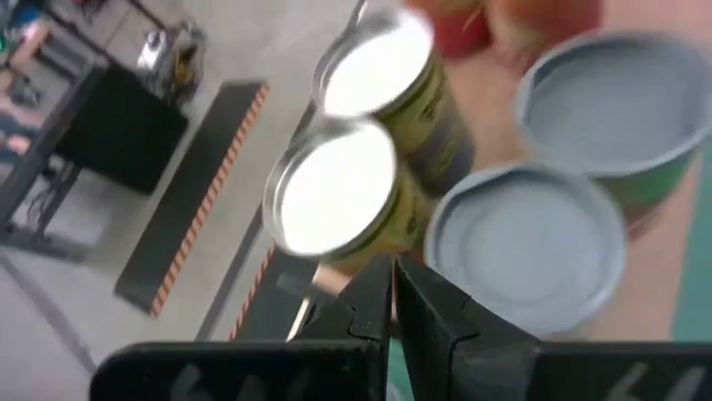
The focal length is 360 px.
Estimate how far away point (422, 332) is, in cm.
7.4
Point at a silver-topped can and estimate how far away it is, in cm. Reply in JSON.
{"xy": [379, 77], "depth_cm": 17.5}
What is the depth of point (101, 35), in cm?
345.3
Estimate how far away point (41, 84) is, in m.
2.252
